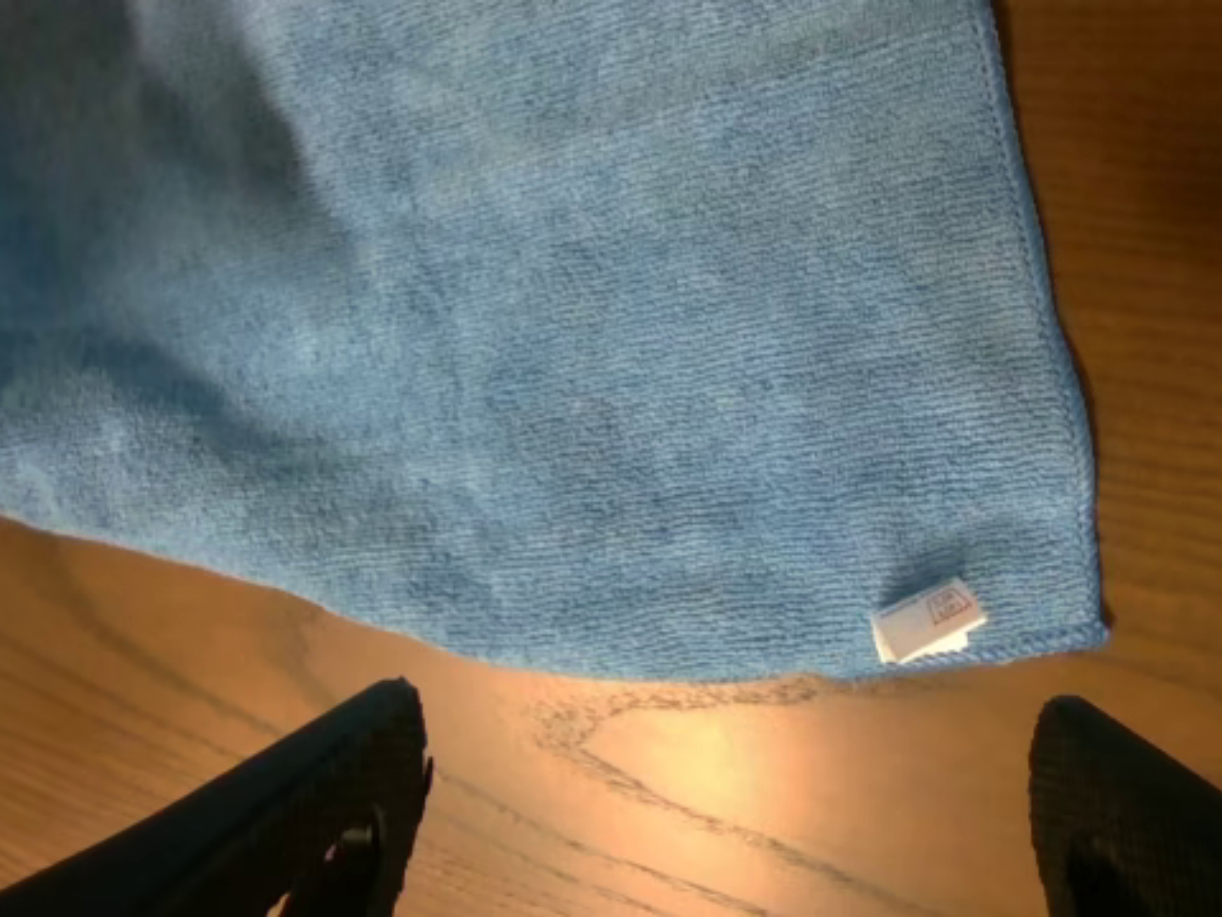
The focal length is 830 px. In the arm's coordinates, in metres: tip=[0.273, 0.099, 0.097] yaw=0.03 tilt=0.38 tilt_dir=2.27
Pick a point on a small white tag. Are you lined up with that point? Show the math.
Small white tag: pixel (922, 627)
Going straight down, the gripper lands at: (836, 540)
Gap right in the picture ≈ 0.021 m
Gap up in the picture ≈ -0.019 m
Picture right, in the arm's axes = (cos(yaw), sin(yaw)) = (cos(0.03), sin(0.03)) = (1.000, 0.030)
Picture up, in the arm's axes = (-sin(yaw), cos(yaw)) = (-0.030, 1.000)
Move = gap right * picture right + gap up * picture up = 0.021 * (1.000, 0.030) + (-0.019) * (-0.030, 1.000) = (0.022, -0.018) m
New position = tip + move = (0.273, 0.099) + (0.022, -0.018) = (0.295, 0.081) m
Distance to move = sqrt(0.022^2 + (-0.018)^2) = 0.028 m
Lined up (within 0.02 m)? 0.028 >= 0.02, so no
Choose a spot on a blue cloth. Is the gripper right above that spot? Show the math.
Blue cloth: pixel (497, 317)
Going straight down, the gripper lands at: (836, 540)
Gap right in the picture ≈ -0.088 m
Gap up in the picture ≈ 0.055 m
Picture right, in the arm's axes = (cos(yaw), sin(yaw)) = (cos(0.03), sin(0.03)) = (1.000, 0.030)
Picture up, in the arm's axes = (-sin(yaw), cos(yaw)) = (-0.030, 1.000)
Move = gap right * picture right + gap up * picture up = -0.088 * (1.000, 0.030) + 0.055 * (-0.030, 1.000) = (-0.090, 0.052) m
New position = tip + move = (0.273, 0.099) + (-0.090, 0.052) = (0.183, 0.151) m
Distance to move = sqrt((-0.090)^2 + 0.052^2) = 0.104 m
Lined up (within 0.02 m)? 0.104 >= 0.02, so no
